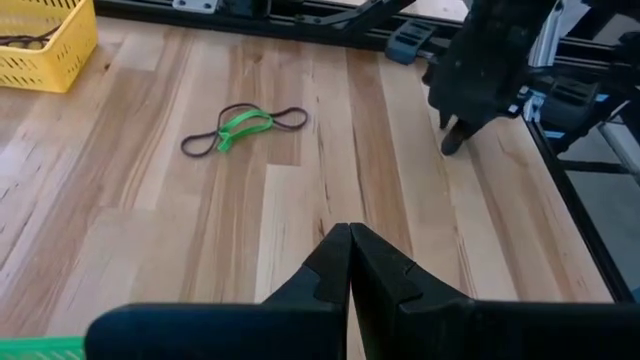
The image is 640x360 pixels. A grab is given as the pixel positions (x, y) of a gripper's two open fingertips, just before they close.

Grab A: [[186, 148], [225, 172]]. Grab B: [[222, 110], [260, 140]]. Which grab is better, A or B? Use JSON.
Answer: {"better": "B", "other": "misses"}

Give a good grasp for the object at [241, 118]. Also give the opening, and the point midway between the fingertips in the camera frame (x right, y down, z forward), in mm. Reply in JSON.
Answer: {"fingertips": [[221, 113], [257, 139]], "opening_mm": 49, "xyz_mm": [-83, -57, 324]}

